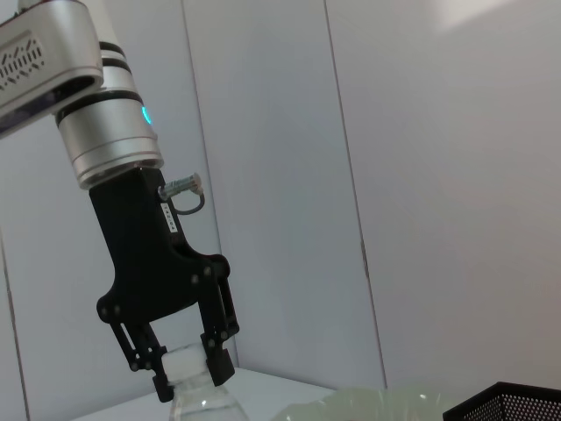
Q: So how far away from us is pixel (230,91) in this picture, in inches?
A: I'd estimate 35.6 inches.
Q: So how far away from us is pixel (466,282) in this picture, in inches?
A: I'd estimate 22.5 inches.
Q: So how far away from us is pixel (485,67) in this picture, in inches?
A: I'd estimate 20.8 inches.
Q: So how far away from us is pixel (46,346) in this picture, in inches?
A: I'd estimate 32.0 inches.
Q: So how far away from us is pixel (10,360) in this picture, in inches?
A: I'd estimate 30.8 inches.
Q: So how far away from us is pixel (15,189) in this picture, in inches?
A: I'd estimate 31.7 inches.
